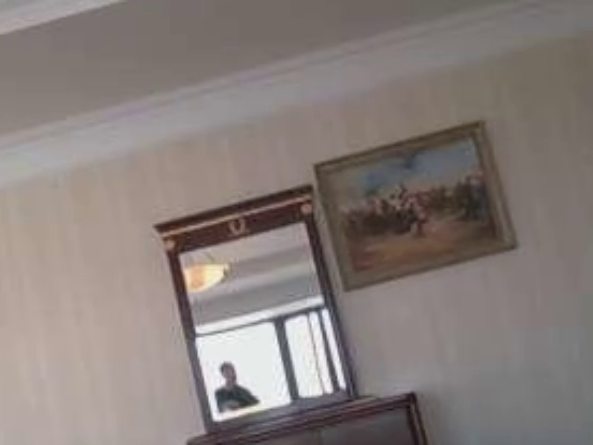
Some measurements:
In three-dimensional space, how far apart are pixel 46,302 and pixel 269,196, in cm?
~118 centimeters

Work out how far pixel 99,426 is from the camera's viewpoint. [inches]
~153 inches

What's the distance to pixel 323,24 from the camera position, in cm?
~380 centimeters

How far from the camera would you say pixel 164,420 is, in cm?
~386 centimeters

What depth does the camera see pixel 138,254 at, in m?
~4.03 meters

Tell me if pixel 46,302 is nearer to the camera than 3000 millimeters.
no

